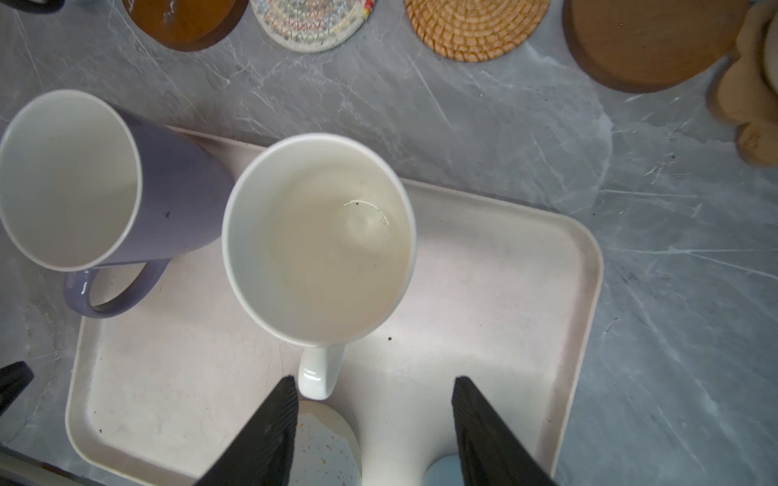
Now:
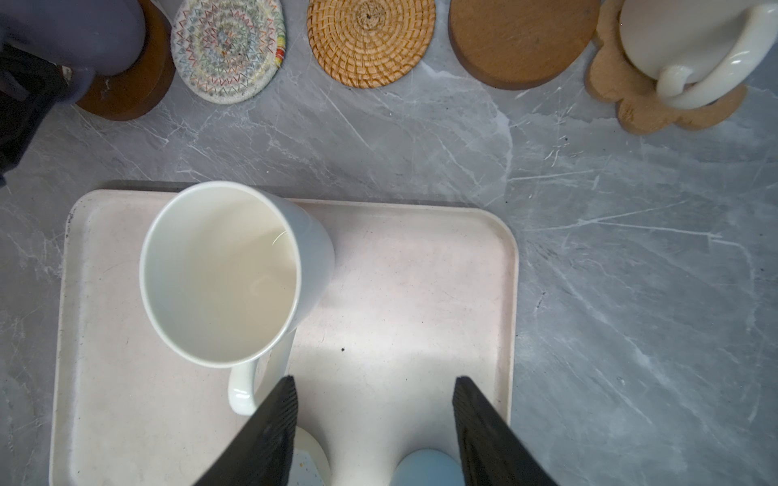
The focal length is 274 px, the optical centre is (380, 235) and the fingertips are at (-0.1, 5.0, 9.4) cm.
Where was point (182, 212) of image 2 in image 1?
[280, 160]
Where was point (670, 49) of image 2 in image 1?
out of view
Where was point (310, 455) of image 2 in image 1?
[347, 440]
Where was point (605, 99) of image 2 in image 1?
[729, 119]
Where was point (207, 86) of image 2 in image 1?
[282, 28]
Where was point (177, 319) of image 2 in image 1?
[249, 273]
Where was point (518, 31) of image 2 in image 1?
[648, 25]
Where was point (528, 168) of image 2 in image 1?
[624, 182]
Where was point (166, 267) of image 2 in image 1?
[249, 220]
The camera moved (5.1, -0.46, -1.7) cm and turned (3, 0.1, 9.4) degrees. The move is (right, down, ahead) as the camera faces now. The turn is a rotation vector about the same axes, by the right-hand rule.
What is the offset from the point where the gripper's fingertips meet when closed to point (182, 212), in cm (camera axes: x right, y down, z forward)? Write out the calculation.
Match in image 1: (280, 160)
Lens distortion: small
Without the rotation = (280, 160) rotated by (-3, -0.1, -9.4) degrees = (271, 192)
Shift in x = 271 − 182 = 89 px
Pixels from centre = 271 − 380 = -109 px
Depth = (focal length × move right − pixels from centre × move ahead) / shift = (274 × 5.1 − (-109) × (-1.7)) / 89 = (1397.4 − 185.3) / 89 = 1212.1 / 89 = 13.6 cm
Right of the camera = (x − centre x) × depth / focal length = (182 − 380) × 13.6 / 274 = -9.8 cm
Down from the camera = (y − centre y) × depth / focal length = (212 − 235) × 13.6 / 274 = -1.1 cm
Offset = (right, down, depth) − fingertips = (-9.8, -1.1, 13.6) − (-0.1, 5.0, 9.4) = (-9.7, -6.1, 4.2) cm
Between the fingers? no
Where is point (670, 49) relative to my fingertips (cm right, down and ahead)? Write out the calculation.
Match in image 1: out of view, so can't triangulate
Estimated depth ≈ 17.4 cm
Right of the camera ≈ 18.6 cm
Down from the camera ≈ -11.1 cm
Offset = (right, down, depth) − fingertips = (18.6, -11.1, 17.4) − (-0.1, 5.0, 9.4) = (18.7, -16.1, 8.0) cm
Between the fingers? no
